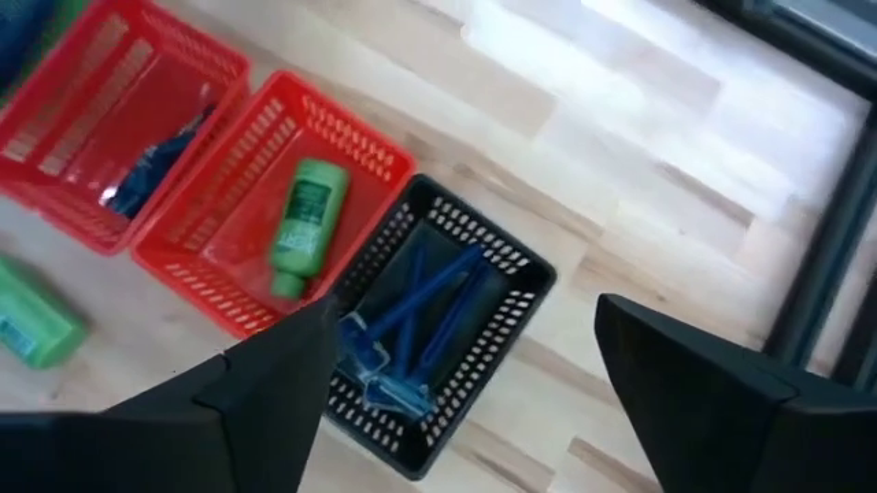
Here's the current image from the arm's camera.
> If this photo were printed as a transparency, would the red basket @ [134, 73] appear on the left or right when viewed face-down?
Right.
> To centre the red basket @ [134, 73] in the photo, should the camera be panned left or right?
Left.
